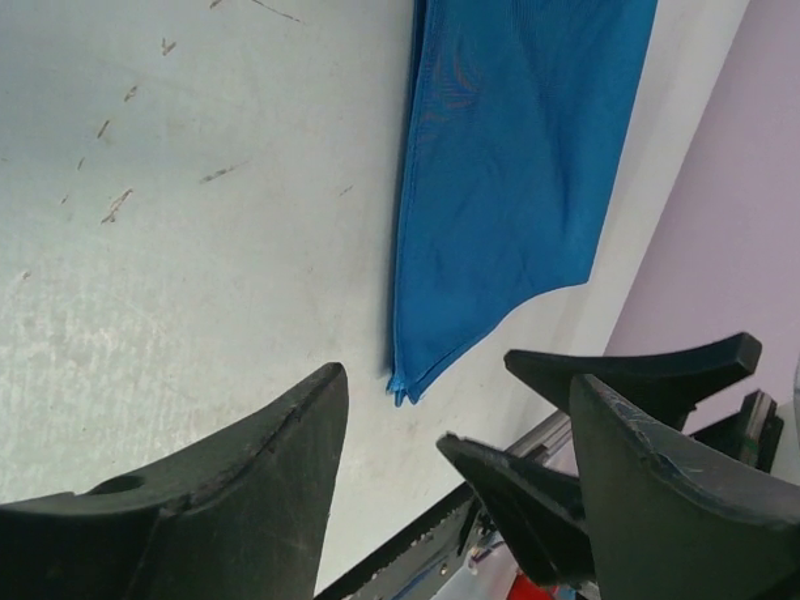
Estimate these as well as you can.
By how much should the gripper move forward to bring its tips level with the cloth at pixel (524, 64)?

Approximately 20.6 centimetres.

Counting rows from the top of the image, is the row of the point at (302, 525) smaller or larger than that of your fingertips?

The row number is larger for the point at (302, 525).

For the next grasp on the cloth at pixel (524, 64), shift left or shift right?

Right for the cloth at pixel (524, 64).

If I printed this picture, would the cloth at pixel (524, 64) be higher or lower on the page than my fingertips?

The cloth at pixel (524, 64) is higher in the picture.

